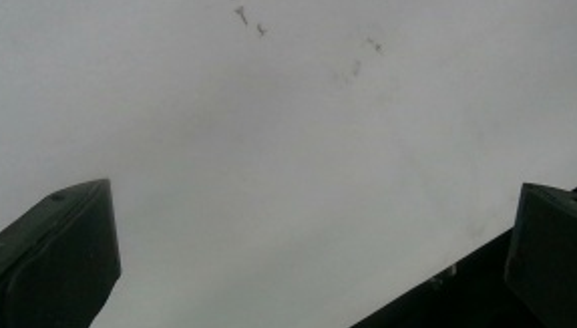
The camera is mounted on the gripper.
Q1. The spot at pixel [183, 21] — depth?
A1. About 17.7 cm.

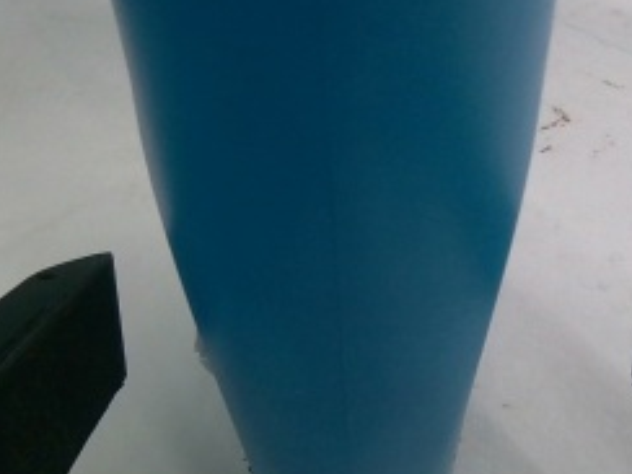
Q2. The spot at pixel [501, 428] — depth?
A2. About 13.4 cm.

